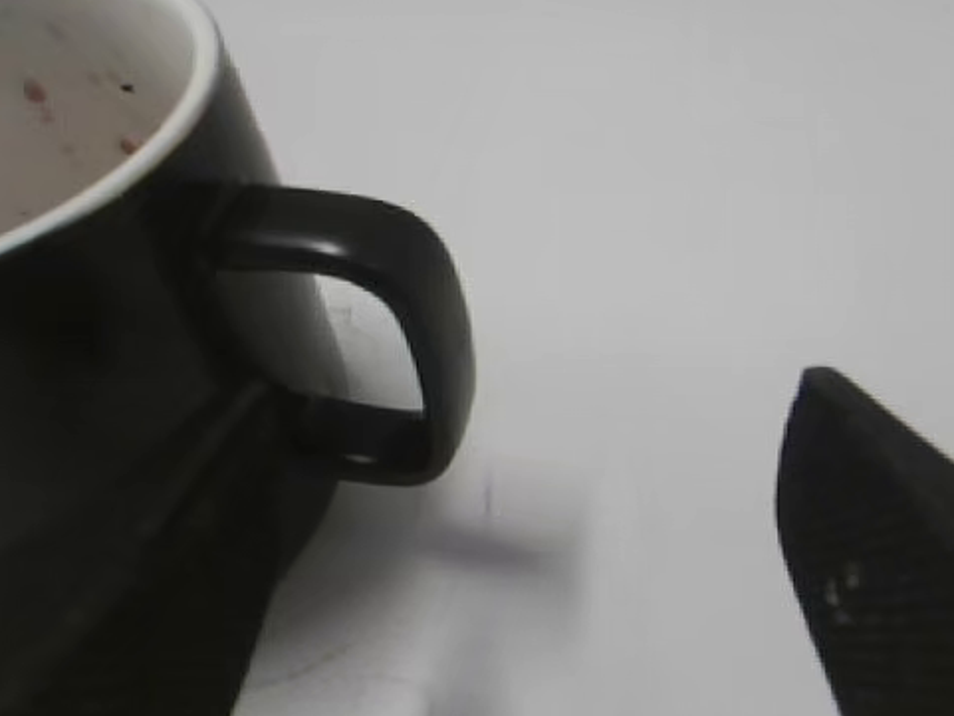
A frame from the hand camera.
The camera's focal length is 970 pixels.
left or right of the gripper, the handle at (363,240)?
left

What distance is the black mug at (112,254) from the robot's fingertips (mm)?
57 millimetres

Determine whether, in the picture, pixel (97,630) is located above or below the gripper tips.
below

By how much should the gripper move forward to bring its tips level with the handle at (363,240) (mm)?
19 millimetres

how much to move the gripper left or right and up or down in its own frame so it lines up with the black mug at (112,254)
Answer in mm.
50 millimetres left / 25 millimetres up

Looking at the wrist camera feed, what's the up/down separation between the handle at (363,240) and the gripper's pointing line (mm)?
21 millimetres up

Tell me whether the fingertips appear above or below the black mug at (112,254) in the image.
below

